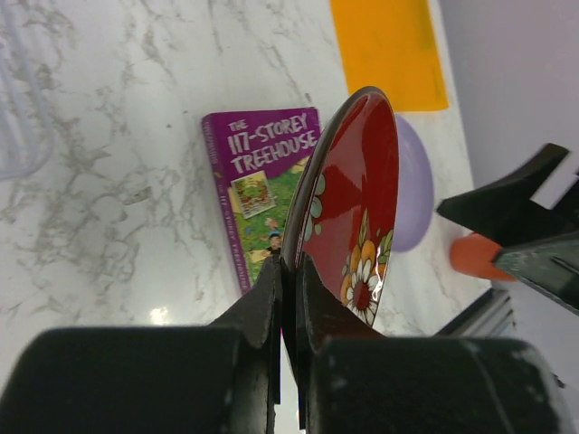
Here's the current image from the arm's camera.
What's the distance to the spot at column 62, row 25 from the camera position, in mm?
275 millimetres.
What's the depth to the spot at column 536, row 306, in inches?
28.9 inches.
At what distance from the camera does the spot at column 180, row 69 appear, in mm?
334 millimetres.
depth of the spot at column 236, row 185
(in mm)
335 millimetres.
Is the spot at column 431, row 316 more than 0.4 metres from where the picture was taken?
Yep.
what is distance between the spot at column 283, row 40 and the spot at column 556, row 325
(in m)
0.759 metres.
